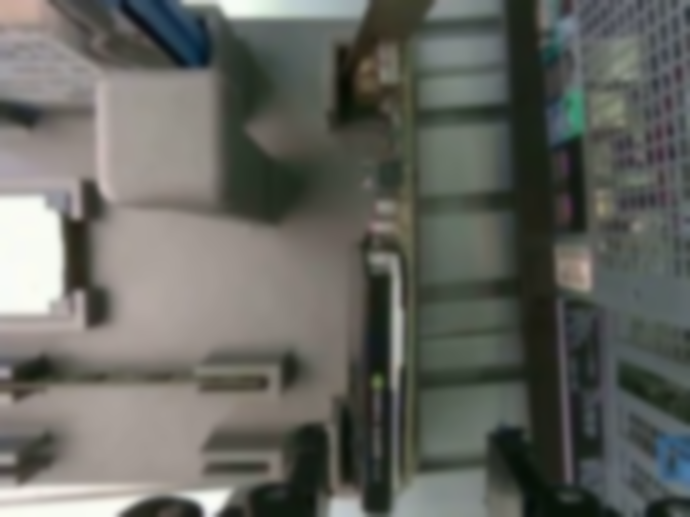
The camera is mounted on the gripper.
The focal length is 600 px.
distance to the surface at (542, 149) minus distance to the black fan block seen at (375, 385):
2 inches
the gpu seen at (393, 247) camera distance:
8 inches
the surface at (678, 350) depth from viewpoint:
6 inches
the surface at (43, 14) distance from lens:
6 inches
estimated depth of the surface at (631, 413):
9 inches
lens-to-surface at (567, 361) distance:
10 inches
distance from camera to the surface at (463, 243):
11 inches
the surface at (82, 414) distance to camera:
11 inches
